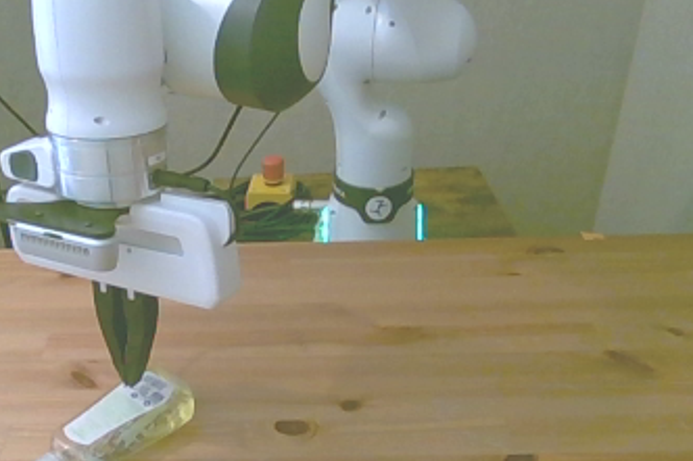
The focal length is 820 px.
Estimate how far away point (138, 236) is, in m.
0.61
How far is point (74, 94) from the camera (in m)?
0.55
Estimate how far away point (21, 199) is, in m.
0.65
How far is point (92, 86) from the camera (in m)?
0.54
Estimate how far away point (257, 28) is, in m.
0.55
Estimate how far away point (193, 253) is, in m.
0.58
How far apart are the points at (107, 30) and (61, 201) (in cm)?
14.6
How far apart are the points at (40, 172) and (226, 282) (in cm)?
15.8
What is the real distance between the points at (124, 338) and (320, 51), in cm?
27.2
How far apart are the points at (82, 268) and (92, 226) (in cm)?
3.9
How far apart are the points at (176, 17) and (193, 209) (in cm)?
13.7
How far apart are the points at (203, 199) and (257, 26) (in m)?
0.12
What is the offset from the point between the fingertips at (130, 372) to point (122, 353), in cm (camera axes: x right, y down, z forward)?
-0.4, -1.7, -2.1
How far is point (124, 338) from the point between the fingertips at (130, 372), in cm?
4.2
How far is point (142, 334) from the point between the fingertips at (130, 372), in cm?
4.4
